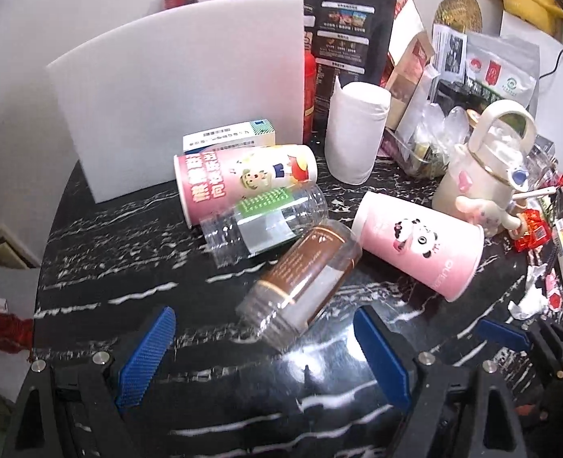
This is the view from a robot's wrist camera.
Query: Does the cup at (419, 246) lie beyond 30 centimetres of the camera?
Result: No.
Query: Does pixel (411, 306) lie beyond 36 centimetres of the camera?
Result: No.
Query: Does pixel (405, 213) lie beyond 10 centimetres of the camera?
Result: Yes.
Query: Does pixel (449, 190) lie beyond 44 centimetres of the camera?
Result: No.
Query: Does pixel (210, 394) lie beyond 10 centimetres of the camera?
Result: Yes.
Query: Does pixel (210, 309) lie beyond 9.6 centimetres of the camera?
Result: Yes.
